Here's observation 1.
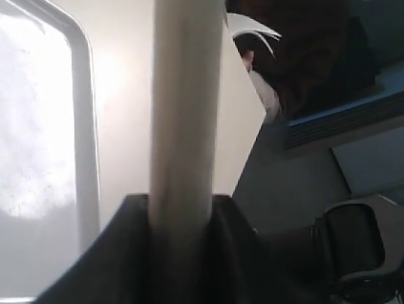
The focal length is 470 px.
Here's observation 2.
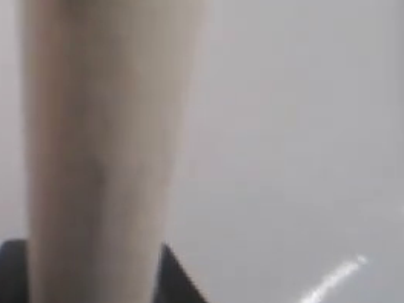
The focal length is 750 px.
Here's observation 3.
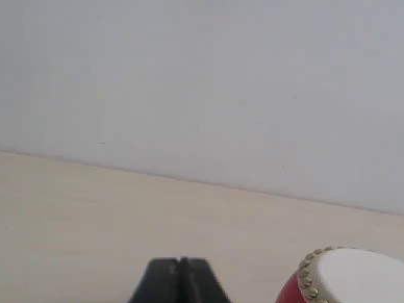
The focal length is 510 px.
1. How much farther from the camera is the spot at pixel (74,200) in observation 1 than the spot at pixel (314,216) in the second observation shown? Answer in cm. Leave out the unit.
21.6
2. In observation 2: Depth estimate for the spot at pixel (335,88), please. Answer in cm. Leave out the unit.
13.7
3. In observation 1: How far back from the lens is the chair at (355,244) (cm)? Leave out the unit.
49.4
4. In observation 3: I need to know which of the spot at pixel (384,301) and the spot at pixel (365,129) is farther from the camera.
spot at pixel (365,129)
